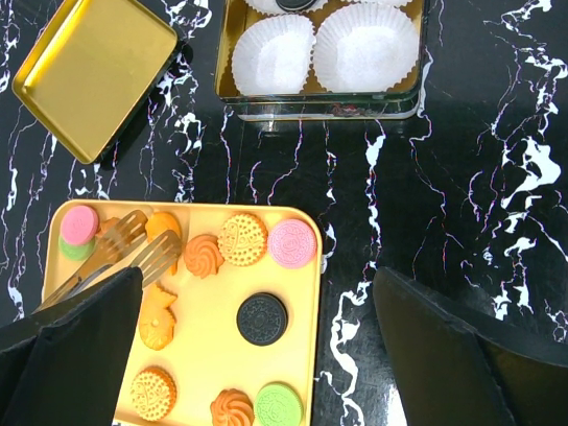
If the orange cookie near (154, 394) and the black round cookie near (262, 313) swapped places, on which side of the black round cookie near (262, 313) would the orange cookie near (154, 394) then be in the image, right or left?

right

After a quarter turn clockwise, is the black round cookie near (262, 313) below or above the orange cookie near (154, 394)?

below

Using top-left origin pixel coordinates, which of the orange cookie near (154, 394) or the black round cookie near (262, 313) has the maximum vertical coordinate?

the orange cookie

